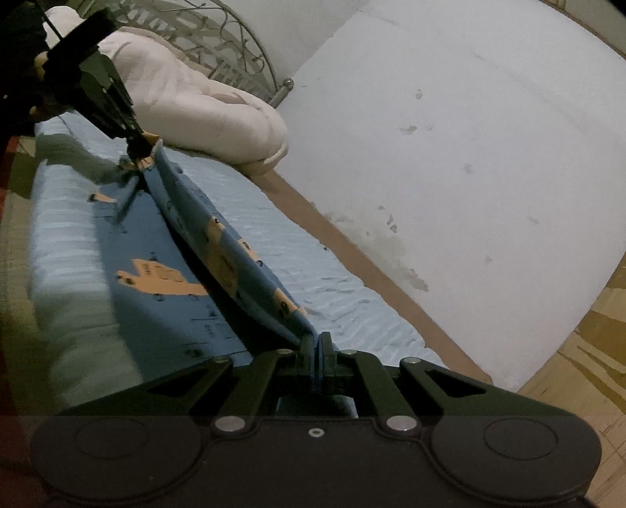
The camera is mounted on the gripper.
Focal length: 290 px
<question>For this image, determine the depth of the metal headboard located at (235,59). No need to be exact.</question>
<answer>about 53 in</answer>
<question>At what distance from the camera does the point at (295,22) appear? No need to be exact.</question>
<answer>about 54 in</answer>
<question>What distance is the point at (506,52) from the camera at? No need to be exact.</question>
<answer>about 44 in</answer>
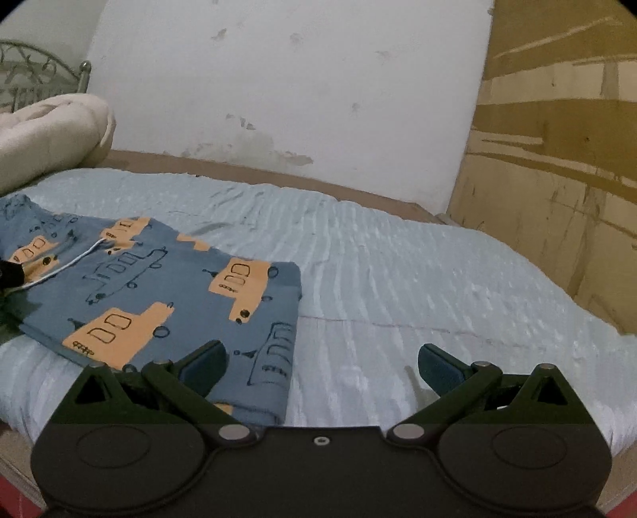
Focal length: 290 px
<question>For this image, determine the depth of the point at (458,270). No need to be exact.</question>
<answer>about 17 in</answer>
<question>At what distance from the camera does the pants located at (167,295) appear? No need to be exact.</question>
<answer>about 8 in</answer>
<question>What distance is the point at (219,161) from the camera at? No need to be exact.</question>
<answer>about 54 in</answer>
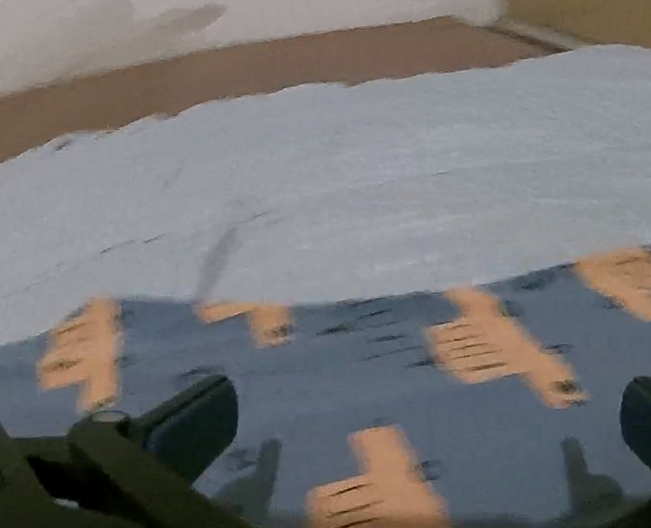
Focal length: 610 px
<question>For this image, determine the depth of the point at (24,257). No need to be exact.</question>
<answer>about 17 in</answer>
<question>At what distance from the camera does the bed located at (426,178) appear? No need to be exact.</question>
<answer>about 18 in</answer>
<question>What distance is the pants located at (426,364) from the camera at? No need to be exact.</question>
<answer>about 10 in</answer>
